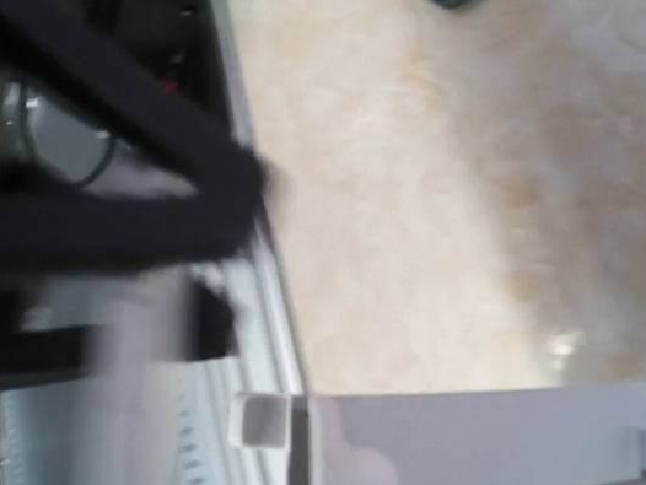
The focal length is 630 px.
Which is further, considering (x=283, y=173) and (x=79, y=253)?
(x=283, y=173)

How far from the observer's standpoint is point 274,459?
32.9 centimetres

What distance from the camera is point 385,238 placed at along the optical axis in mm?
286

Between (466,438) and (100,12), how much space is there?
0.365 m

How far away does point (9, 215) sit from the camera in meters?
0.081

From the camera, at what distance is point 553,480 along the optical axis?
9.4cm

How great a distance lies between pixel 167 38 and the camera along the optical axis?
393 mm

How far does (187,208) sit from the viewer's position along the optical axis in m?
0.092

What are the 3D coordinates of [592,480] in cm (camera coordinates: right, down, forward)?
(4.5, 4.0, 9.7)

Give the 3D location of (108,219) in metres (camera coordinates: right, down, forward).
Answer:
(-0.031, -0.003, 0.087)

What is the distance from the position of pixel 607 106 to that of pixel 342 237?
0.460ft

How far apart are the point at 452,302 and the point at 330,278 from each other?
0.073m

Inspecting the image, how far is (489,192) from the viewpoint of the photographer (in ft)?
0.814

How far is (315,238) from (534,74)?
13.8 cm

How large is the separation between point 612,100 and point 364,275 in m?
0.136

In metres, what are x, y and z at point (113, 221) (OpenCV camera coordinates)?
(-0.030, -0.003, 0.087)

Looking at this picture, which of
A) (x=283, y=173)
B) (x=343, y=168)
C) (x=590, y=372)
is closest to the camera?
(x=590, y=372)

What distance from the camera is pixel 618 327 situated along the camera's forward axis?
0.677ft

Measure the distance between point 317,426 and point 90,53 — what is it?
0.222 feet

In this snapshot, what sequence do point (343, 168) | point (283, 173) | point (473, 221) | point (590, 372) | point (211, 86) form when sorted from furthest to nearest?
point (211, 86)
point (283, 173)
point (343, 168)
point (473, 221)
point (590, 372)

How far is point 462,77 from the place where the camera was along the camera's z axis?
261 mm

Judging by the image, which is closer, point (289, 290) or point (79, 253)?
point (79, 253)
